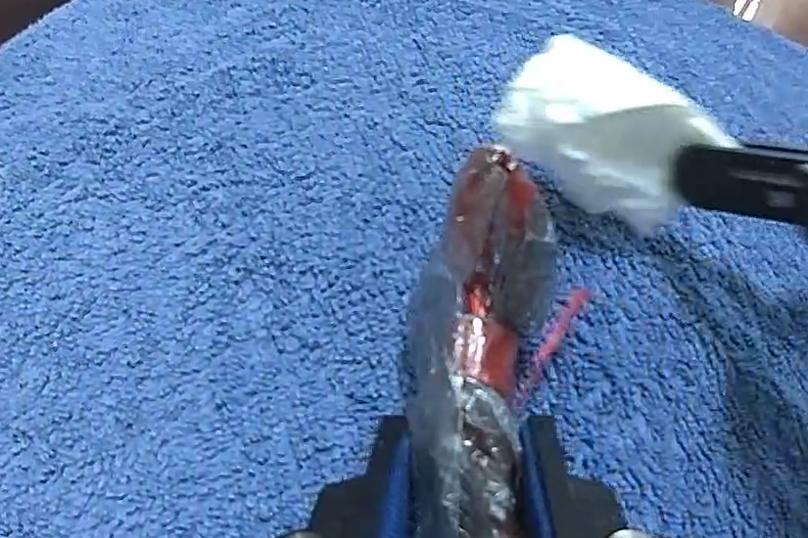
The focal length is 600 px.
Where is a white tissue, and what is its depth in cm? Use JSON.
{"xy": [582, 112], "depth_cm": 16.8}
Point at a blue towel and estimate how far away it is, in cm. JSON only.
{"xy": [92, 320], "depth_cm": 12.8}
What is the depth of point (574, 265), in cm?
17.8
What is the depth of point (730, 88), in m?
0.30
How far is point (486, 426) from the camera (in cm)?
10.9
